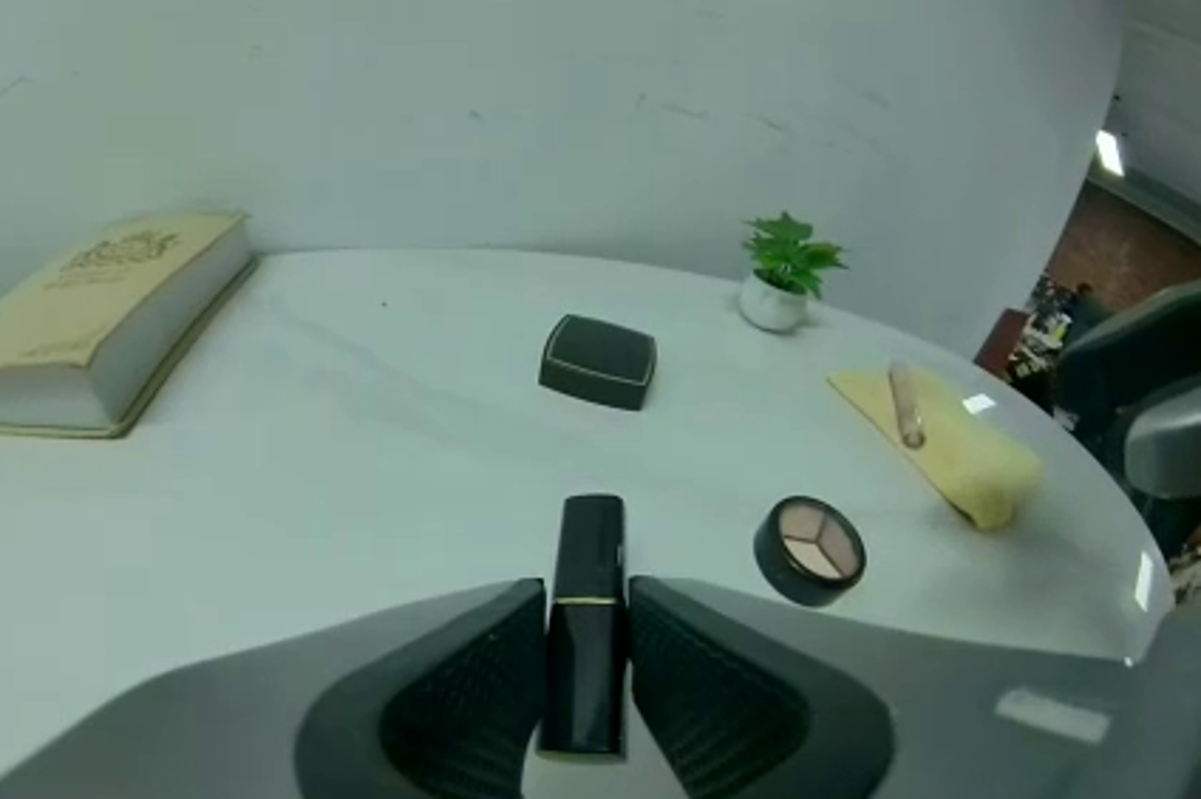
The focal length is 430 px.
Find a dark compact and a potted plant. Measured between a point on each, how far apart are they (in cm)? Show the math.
Dark compact: pixel (599, 364), depth ≈ 24.8 cm
Potted plant: pixel (788, 262), depth ≈ 33.5 cm
Difference in the image plane ≈ 18.5 cm
Depth difference = 33.5 − 24.8 = 8.7 cm
Straight-line distance = √(difference in the image plane² + depth difference²) = √(18.5² + 8.7²) = 20.4 cm
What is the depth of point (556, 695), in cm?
10.5
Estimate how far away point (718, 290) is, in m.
0.44
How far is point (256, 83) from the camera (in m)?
0.25
